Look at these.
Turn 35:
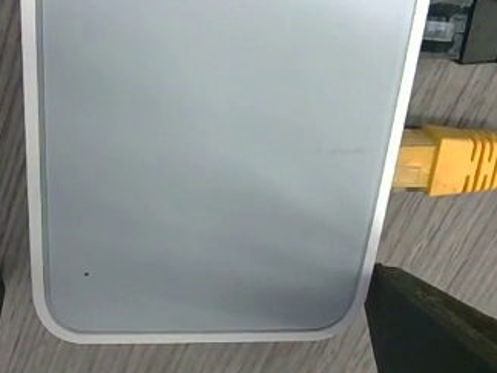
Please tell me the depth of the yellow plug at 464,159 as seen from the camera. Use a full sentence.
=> The camera sees the yellow plug at 464,159 at a depth of 5.6 inches.
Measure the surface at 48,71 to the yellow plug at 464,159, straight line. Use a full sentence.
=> The segment joining the surface at 48,71 and the yellow plug at 464,159 has a length of 3.4 inches.
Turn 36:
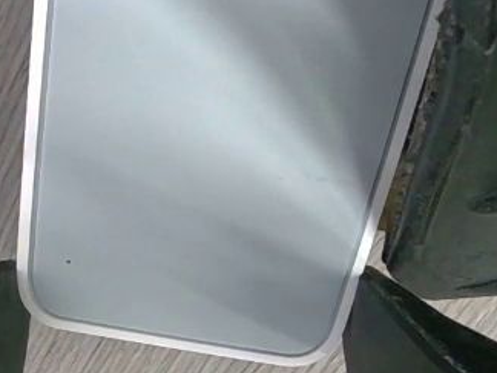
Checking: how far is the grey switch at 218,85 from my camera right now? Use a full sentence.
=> The depth of the grey switch at 218,85 is 4.6 inches.
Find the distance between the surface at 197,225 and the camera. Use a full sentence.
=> Looking through the camera, the surface at 197,225 is about 5.1 inches away.
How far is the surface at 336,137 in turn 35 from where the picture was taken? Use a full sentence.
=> The range from the camera to the surface at 336,137 in turn 35 is 4.9 inches.
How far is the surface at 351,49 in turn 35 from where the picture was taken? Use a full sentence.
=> Measured from the camera, the surface at 351,49 in turn 35 is 4.6 inches away.
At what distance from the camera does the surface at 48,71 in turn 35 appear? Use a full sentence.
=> The camera sees the surface at 48,71 in turn 35 at a depth of 4.3 inches.
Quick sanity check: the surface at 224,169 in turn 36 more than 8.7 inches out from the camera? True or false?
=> false
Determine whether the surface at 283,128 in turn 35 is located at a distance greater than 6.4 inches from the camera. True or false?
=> false
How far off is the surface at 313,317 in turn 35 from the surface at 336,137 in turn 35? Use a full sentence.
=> In the real scene, the surface at 336,137 in turn 35 and the surface at 313,317 in turn 35 are separated by 1.6 inches, point to point.
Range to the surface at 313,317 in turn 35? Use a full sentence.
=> The surface at 313,317 in turn 35 lies at roughly 5.6 inches from the camera.
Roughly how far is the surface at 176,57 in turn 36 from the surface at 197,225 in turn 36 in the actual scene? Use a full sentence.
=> The straight-line distance between the surface at 176,57 in turn 36 and the surface at 197,225 in turn 36 is 1.3 inches.
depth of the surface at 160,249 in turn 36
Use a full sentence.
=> The surface at 160,249 in turn 36 is at a depth of 5.1 inches.
